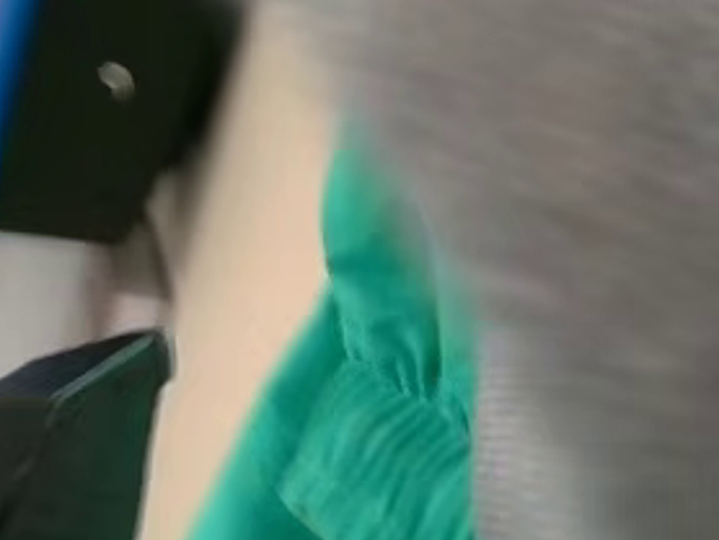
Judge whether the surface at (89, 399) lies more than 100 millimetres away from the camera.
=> No.
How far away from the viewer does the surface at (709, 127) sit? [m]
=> 0.073 metres.
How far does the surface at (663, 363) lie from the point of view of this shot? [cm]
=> 7.3 centimetres.
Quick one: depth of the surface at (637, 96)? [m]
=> 0.075 metres.
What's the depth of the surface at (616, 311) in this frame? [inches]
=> 2.9 inches.
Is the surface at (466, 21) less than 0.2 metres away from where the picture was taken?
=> Yes.
